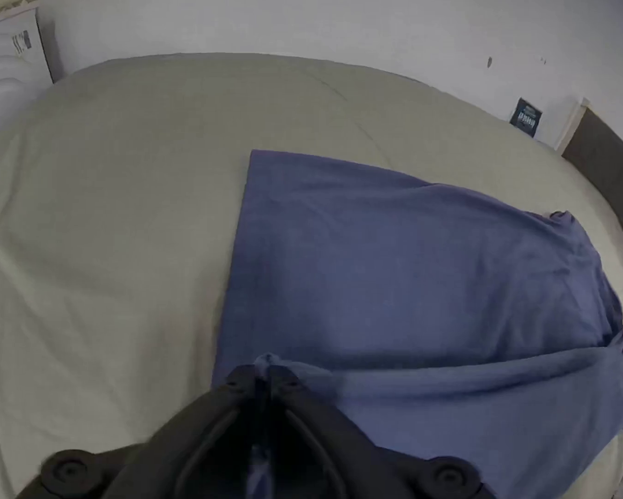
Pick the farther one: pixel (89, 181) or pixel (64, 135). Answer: Pixel (64, 135)
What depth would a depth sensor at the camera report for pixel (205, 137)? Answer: 10.2 inches
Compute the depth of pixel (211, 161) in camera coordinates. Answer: 9.1 inches
